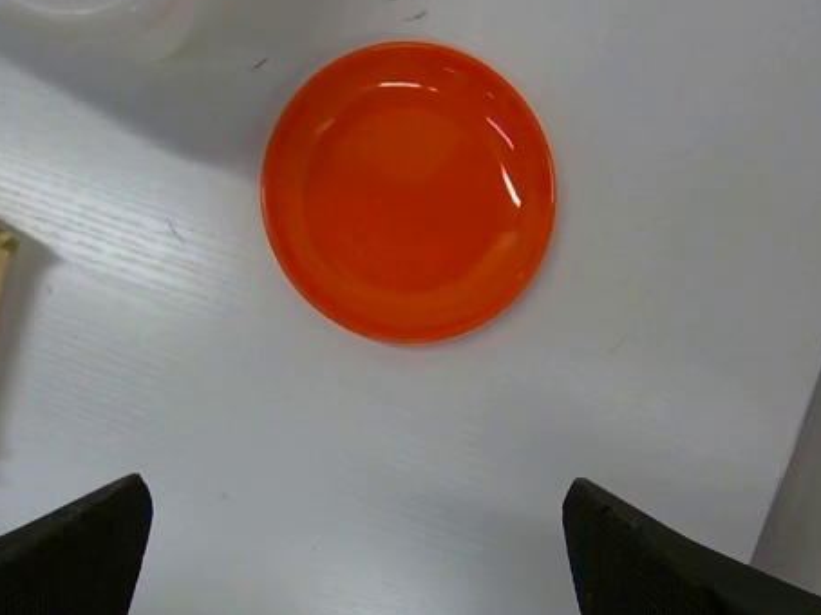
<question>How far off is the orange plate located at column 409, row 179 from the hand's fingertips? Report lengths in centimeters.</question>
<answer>Estimated at 26 centimeters.</answer>
